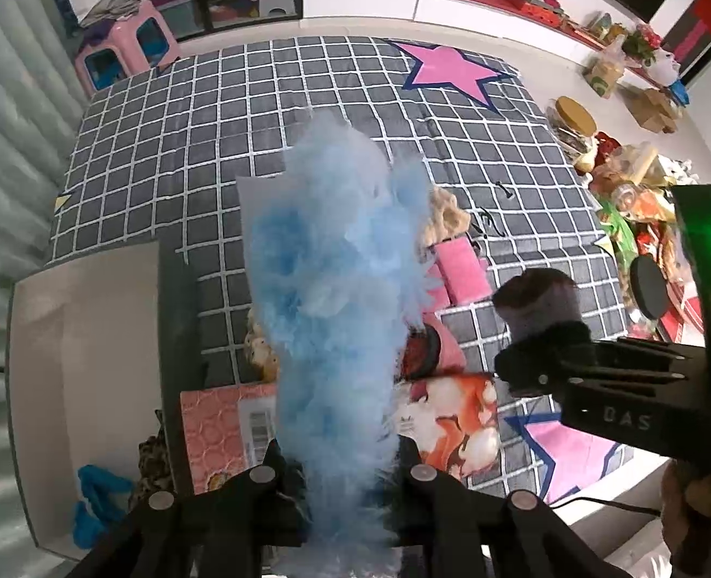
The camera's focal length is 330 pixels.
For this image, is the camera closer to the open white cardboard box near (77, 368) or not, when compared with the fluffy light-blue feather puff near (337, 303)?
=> no
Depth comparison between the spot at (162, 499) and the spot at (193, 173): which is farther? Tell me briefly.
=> The spot at (193, 173) is farther.
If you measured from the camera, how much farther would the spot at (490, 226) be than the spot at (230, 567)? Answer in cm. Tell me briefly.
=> By about 33.5 cm.
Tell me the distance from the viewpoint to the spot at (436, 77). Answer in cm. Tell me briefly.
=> 45.5 cm from the camera.
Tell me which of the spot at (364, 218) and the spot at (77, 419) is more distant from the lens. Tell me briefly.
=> Farther: the spot at (77, 419)
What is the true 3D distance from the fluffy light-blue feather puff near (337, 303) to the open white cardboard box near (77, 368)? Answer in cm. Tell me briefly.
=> approx 37.2 cm
